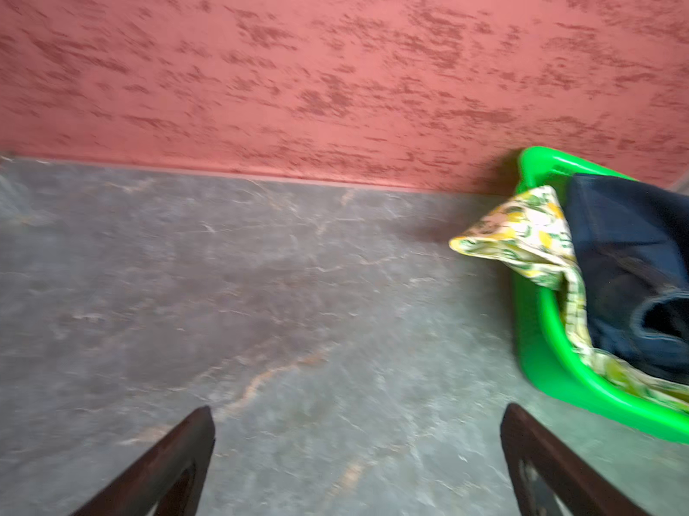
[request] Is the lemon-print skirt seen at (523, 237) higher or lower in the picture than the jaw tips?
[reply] higher
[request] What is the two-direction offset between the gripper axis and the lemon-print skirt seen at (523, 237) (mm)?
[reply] right: 167 millimeters, down: 24 millimeters
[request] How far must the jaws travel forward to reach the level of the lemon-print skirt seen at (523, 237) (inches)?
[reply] 7.8 inches
